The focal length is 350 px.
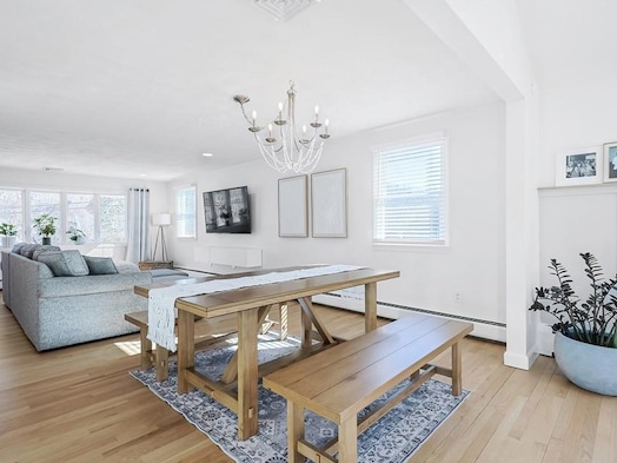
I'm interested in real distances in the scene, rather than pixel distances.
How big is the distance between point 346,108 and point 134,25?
2.00 meters

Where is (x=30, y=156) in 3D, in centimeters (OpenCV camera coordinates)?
(-428, -116, 527)

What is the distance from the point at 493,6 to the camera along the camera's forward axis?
2.06 metres

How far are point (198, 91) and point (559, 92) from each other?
300 cm

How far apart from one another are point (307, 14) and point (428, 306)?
119 inches

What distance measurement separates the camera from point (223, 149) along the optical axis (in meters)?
5.05

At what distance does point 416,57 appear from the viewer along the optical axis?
8.03ft

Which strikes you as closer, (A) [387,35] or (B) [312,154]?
(A) [387,35]

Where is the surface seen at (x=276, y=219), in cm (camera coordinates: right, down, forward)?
(-52, -18, 550)

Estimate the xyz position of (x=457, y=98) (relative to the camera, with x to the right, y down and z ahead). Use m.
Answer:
(1.35, -1.21, 3.23)

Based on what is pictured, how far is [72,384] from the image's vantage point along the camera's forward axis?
2.46 meters

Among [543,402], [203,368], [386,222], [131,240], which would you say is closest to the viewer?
[543,402]

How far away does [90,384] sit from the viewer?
2458 mm

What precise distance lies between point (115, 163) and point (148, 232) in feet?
7.86

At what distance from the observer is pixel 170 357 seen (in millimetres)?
2811

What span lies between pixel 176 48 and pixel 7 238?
6.23 meters

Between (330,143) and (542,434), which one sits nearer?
(542,434)

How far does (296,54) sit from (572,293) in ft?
8.48

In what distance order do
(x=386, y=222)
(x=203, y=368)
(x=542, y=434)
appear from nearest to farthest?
1. (x=542, y=434)
2. (x=203, y=368)
3. (x=386, y=222)

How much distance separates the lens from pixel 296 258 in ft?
17.0

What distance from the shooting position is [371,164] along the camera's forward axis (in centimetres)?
425

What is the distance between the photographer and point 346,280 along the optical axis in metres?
2.43
